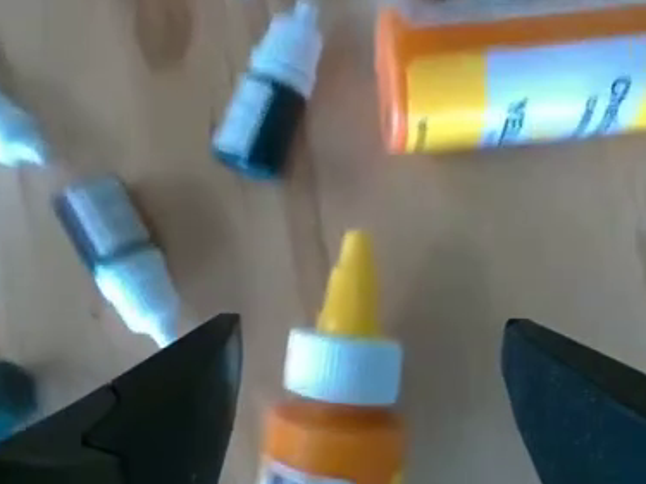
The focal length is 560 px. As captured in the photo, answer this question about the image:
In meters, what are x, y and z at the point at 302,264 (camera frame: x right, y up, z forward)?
(-0.006, -0.006, 0.156)

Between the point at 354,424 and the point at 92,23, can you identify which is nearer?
the point at 354,424

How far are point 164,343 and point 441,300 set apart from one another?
7.5cm

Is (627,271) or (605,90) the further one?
(627,271)

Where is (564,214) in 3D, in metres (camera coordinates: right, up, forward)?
(0.067, 0.008, 0.153)

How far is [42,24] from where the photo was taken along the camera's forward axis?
16.4cm

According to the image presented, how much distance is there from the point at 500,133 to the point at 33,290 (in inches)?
5.25

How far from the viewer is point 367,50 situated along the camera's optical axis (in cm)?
15.9

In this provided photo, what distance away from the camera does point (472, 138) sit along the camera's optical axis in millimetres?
133

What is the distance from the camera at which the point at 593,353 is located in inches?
3.48

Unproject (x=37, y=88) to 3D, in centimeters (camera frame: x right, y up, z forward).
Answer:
(-8.3, 4.4, 16.3)

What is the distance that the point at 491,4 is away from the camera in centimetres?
12.8

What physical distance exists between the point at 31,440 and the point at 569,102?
121 mm

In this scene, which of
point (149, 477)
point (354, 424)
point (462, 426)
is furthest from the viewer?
point (462, 426)

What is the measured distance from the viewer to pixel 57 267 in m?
0.159

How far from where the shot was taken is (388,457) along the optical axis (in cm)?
12.0

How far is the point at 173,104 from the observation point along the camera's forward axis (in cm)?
16.1

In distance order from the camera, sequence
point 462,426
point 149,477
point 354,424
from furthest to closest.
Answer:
point 462,426 → point 354,424 → point 149,477

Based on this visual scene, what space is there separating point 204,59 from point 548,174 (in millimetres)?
102

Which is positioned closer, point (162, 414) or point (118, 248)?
point (162, 414)

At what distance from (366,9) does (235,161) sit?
0.199 ft

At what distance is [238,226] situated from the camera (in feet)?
0.516
